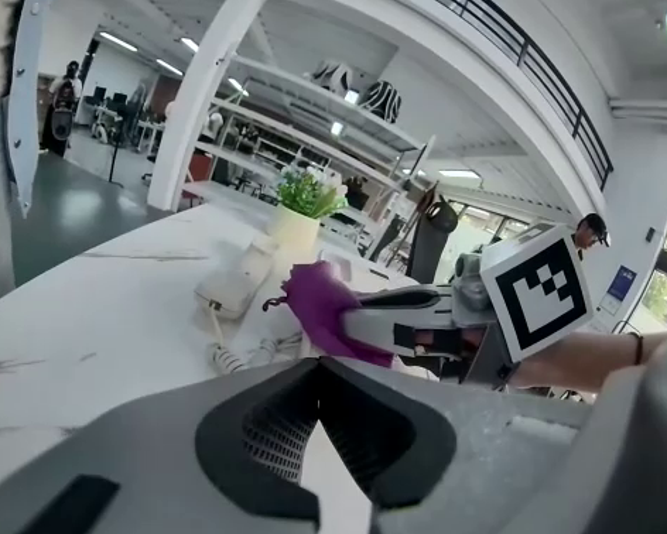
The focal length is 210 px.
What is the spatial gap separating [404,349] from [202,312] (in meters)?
0.199

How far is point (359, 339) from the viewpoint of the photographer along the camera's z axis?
18.5 cm

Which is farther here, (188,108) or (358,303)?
(188,108)

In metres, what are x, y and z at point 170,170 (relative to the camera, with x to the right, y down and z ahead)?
(-1.474, -0.862, 1.499)

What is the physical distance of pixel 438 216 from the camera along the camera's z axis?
1095mm

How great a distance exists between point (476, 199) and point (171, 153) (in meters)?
5.650

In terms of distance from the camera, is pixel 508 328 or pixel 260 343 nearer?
pixel 508 328

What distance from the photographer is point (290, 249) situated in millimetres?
471

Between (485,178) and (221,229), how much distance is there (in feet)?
16.193

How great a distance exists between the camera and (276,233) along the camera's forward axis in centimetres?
47.6

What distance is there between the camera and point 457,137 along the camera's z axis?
284.4 centimetres

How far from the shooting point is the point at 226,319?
213mm

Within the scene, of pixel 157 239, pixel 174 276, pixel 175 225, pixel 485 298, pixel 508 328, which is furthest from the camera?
pixel 175 225

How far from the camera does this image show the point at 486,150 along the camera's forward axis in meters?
2.554

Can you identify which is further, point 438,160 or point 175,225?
point 438,160

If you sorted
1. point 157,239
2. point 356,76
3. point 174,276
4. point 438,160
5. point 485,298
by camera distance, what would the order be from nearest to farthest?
point 485,298 → point 174,276 → point 157,239 → point 356,76 → point 438,160

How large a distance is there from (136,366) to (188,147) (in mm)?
2147

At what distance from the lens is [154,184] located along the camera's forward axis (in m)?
1.541

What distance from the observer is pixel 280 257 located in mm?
412

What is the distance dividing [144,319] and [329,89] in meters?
2.036

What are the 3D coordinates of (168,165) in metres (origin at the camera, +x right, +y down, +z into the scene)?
(-1.483, -0.899, 1.480)

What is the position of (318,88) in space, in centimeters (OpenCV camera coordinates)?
(-9.9, -145.3, 139.4)

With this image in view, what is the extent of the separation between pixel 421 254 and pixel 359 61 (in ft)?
9.454
